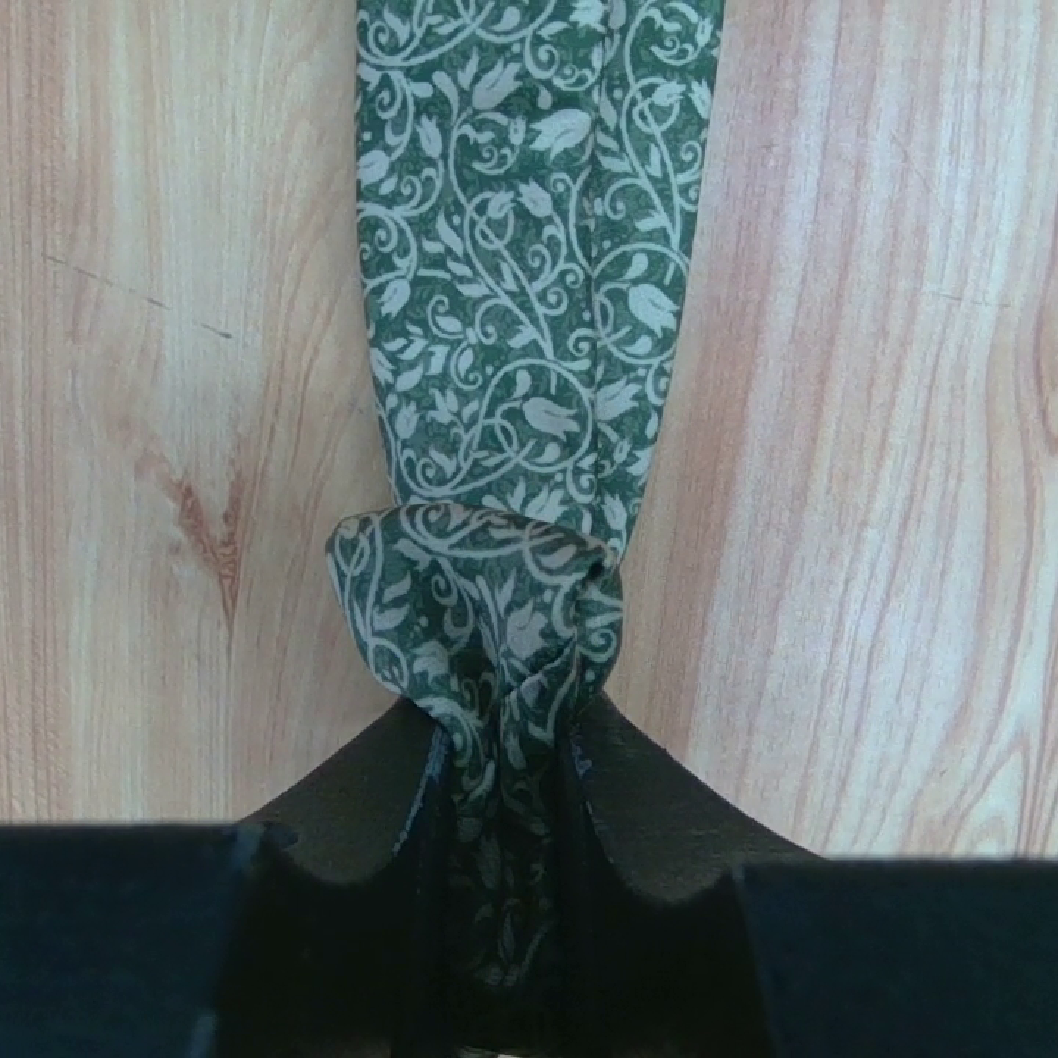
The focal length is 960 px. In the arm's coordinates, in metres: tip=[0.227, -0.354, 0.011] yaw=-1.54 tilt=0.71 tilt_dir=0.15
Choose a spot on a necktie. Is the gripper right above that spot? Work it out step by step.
Necktie: pixel (529, 97)
Spot straight below the gripper: (510, 653)
Offset right in the picture ≈ 0.002 m
Offset up in the picture ≈ 0.081 m
Picture right, in the arm's axes = (cos(yaw), sin(yaw)) = (cos(-1.54), sin(-1.54)) = (0.031, -1.000)
Picture up, in the arm's axes = (-sin(yaw), cos(yaw)) = (1.000, 0.031)
Move = offset right × picture right + offset up × picture up = 0.002 × (0.031, -1.000) + 0.081 × (1.000, 0.031) = (0.081, 0.001) m
Target = tip + move = (0.227, -0.354) + (0.081, 0.001) = (0.308, -0.353) m
Length of the move = √(0.081² + 0.001²) = 0.081 m
Lined up (within 0.02 m)? 0.081 ≥ 0.02, so no
